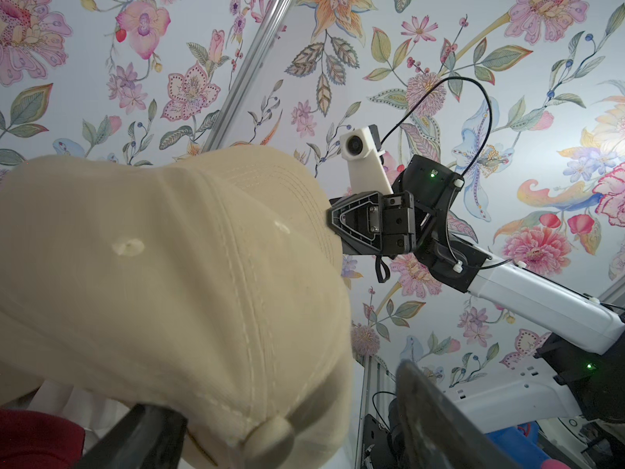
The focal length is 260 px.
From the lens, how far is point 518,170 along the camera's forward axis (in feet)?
2.13

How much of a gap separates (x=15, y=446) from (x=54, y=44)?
0.50 m

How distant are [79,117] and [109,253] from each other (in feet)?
1.94

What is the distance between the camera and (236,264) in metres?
0.08

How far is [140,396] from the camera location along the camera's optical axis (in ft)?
0.22

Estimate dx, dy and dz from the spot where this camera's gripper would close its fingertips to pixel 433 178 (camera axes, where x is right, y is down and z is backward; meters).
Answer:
(0.157, -0.115, -0.245)

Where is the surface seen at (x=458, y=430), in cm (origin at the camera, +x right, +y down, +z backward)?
(3.5, 4.4, -6.7)

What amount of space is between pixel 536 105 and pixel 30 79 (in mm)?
976

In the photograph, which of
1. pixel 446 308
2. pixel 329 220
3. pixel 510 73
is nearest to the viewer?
pixel 329 220

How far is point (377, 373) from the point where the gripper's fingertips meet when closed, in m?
0.76

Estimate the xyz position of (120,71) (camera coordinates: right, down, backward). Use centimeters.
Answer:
(-37.5, -29.8, -48.2)

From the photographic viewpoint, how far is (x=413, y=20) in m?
0.65

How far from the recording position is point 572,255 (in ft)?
2.15

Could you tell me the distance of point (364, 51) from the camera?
685mm

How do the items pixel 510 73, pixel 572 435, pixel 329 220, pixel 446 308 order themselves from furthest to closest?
pixel 572 435
pixel 446 308
pixel 510 73
pixel 329 220

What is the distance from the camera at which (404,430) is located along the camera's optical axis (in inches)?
3.65

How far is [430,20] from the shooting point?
0.64m

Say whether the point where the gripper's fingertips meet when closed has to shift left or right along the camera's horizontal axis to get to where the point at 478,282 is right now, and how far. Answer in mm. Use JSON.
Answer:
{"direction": "right", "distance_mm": 220}

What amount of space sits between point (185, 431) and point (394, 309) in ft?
2.47

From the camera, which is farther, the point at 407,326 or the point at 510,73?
the point at 407,326

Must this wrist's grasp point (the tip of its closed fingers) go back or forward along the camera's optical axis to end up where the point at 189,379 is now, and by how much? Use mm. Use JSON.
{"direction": "back", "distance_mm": 27}

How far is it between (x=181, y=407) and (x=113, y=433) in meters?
0.02

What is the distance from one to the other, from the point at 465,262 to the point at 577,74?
0.57m

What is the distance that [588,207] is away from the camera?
63.2 cm

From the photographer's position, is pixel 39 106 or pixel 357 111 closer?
pixel 39 106

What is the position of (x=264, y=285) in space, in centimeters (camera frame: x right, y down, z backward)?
(-1.6, 1.6, -8.5)

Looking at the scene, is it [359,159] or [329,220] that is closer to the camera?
[329,220]
